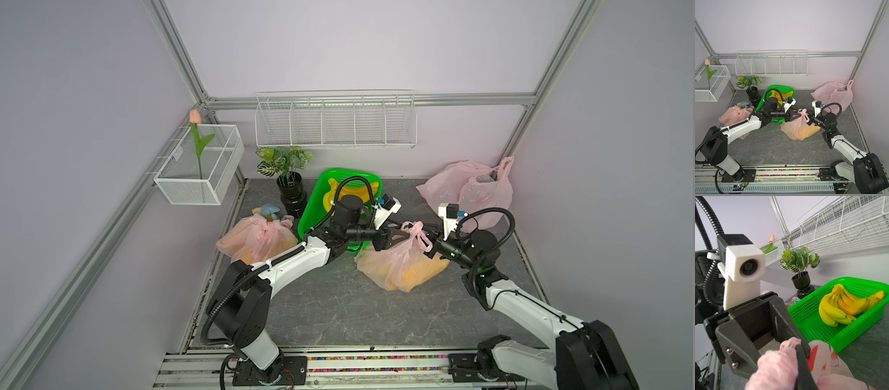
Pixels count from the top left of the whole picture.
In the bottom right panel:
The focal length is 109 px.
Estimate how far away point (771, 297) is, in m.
0.16
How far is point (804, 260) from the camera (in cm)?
52.7
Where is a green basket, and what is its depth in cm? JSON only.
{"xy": [872, 323], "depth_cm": 35.2}
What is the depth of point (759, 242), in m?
0.72
